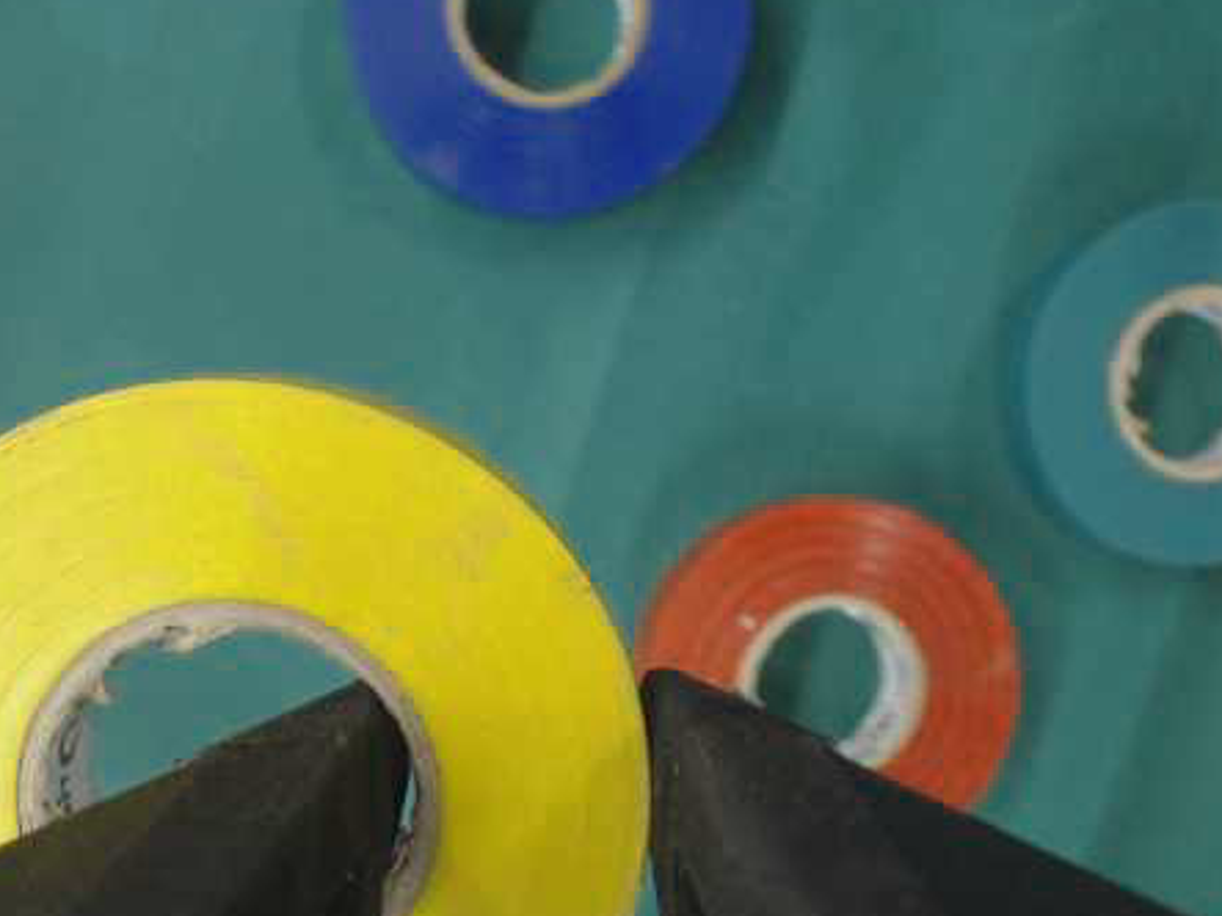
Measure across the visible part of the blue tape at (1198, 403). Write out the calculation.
True span: about 6.7 cm
Edge pixels: (1198, 202), (1198, 564)
Span in pixels = 564 - 202 = 362 px
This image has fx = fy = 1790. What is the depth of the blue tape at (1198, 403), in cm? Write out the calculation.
Depth = focal length * true span / span in pixels = 1790 * 6.7 / 362 = 33.1 cm
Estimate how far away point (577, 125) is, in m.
0.32
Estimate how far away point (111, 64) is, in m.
0.33
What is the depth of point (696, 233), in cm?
34.0
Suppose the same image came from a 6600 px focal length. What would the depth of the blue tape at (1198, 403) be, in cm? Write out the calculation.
Depth = focal length * true span / span in pixels = 6600 * 6.7 / 362 = 122.2 cm
